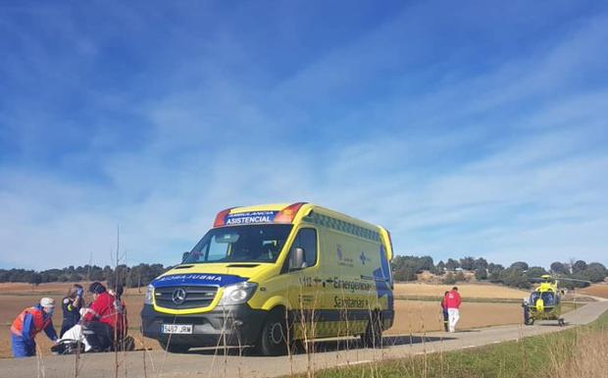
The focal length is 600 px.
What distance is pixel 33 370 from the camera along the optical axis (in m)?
7.69

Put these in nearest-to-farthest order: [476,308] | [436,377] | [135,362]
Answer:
[436,377], [135,362], [476,308]

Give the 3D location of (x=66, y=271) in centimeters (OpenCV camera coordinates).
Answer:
(-187, 65, 473)

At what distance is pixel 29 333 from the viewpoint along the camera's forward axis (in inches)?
414

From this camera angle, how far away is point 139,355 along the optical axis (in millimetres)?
9914

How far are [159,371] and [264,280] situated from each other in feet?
7.86

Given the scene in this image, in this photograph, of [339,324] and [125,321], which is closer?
[125,321]

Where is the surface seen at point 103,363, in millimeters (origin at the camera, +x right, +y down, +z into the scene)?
(-2845, 2476, 8516)

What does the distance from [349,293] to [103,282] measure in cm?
869

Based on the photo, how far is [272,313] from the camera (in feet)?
31.7

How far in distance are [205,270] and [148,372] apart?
238 cm

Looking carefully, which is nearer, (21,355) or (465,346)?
(21,355)

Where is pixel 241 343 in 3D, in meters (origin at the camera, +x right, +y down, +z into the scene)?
(-0.97, 2.39, 9.30)

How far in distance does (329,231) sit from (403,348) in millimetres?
2673

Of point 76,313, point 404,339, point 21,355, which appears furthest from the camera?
point 404,339

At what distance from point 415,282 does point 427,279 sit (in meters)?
0.90

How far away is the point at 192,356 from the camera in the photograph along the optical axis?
9.73 metres

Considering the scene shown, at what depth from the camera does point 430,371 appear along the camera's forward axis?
7594 mm

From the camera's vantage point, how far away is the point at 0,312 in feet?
151

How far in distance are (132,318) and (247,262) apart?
2607cm

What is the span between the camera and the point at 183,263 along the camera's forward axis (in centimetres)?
1098

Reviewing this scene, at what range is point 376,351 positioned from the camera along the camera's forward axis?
34.9ft
